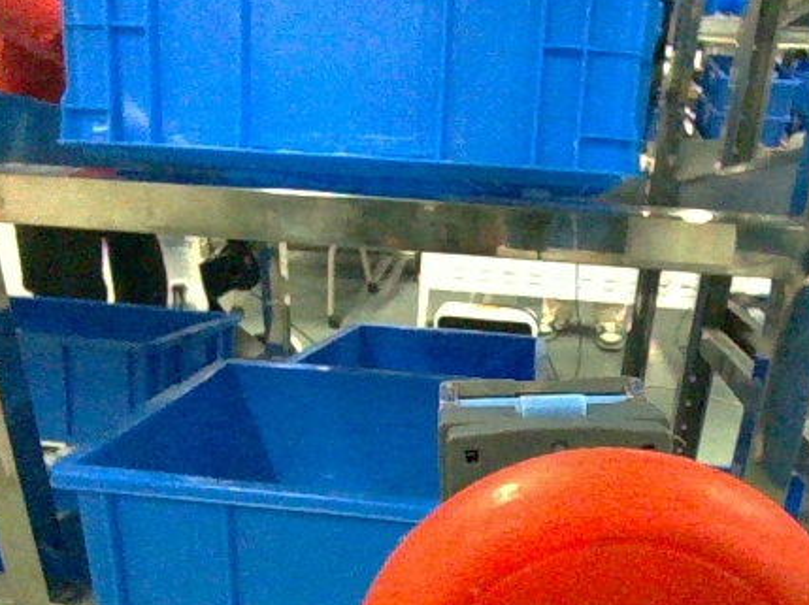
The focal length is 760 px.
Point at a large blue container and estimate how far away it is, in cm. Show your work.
Position in the image: (476, 61)
Endpoints: (68, 61), (651, 61)
Size in the image = 651 − 68 = 583 px
Real size ≈ 39.8 cm
Distance from the camera = focal length × real size ÷ size in the image = 760 × 39.8 ÷ 583 = 51.9 cm
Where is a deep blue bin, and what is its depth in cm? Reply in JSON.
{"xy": [246, 513], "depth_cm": 61.8}
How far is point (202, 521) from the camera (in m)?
0.623
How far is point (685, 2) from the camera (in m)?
1.036
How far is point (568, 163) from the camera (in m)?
0.526
